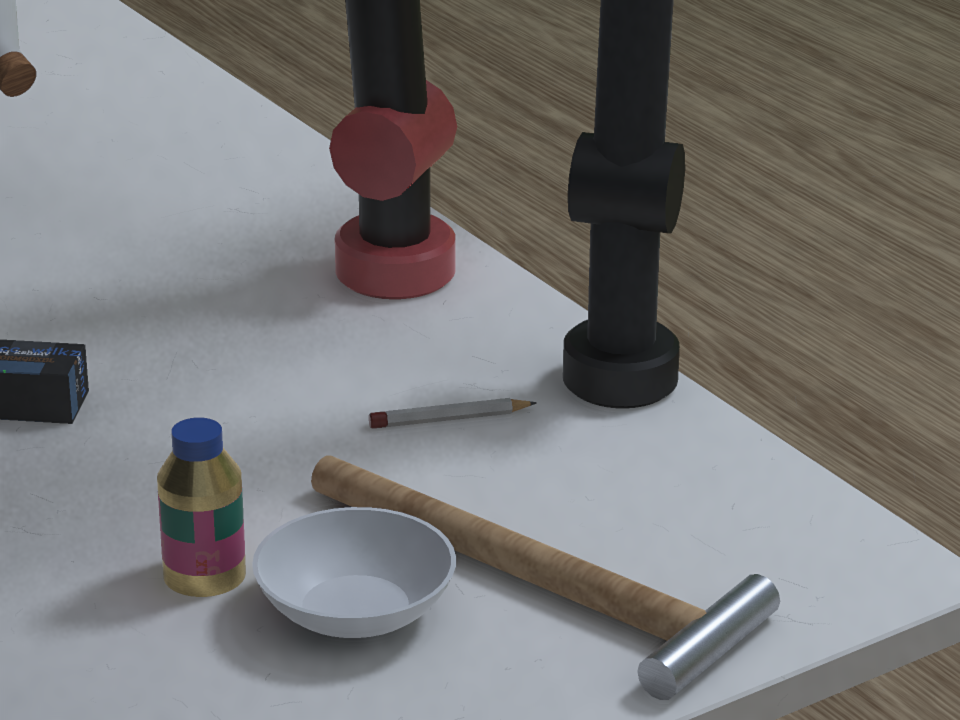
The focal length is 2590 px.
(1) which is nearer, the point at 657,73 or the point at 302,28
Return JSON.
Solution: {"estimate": "point at 657,73"}
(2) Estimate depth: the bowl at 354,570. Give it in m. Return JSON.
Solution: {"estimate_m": 1.6}
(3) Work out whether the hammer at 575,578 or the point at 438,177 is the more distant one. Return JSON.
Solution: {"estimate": "point at 438,177"}
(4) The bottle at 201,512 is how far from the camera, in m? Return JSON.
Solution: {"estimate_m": 1.5}
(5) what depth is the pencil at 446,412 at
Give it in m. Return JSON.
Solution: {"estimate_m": 1.7}
